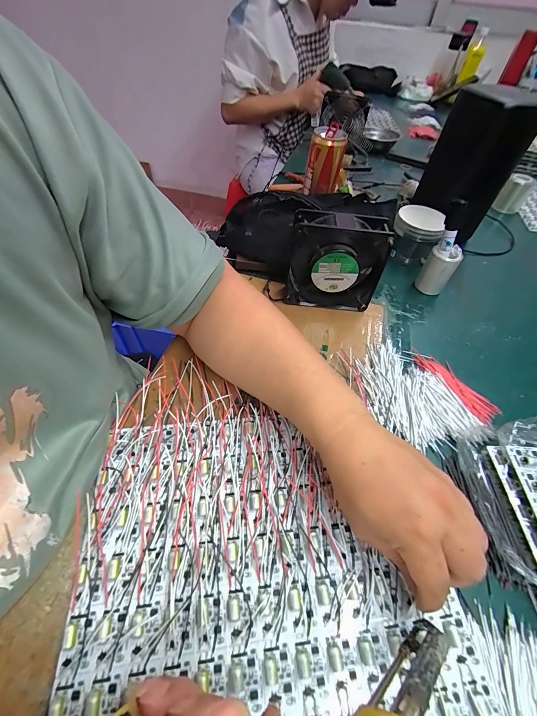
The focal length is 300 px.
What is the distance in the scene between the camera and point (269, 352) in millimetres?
282

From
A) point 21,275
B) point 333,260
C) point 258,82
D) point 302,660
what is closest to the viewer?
point 21,275

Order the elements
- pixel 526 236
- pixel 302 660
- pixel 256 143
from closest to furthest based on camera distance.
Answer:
pixel 302 660, pixel 526 236, pixel 256 143

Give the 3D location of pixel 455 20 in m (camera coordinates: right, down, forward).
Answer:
(0.609, -1.099, 0.977)

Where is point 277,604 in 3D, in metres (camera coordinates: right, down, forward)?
(0.007, 0.186, 0.226)

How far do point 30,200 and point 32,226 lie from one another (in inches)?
0.55

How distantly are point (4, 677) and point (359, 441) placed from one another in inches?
11.25

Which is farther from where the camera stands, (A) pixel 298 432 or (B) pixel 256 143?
(B) pixel 256 143

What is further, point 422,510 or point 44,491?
point 44,491

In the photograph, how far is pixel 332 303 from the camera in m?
0.44

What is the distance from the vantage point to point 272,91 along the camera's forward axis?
0.98 metres

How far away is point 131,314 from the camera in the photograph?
11.53 inches

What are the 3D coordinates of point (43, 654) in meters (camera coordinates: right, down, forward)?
(-0.154, 0.203, 0.206)

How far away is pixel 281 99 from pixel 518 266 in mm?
928

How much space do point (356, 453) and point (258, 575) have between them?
0.411ft

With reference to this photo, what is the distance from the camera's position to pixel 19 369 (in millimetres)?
191

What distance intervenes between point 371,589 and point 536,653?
11.8 cm

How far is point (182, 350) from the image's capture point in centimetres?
35.7

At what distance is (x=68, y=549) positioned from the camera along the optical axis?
24.3 cm

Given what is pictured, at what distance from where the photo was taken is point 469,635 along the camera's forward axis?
22.3cm

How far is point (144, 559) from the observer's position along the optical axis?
23.3 cm

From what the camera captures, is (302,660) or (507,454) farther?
(507,454)

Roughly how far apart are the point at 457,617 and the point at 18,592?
32.3 centimetres
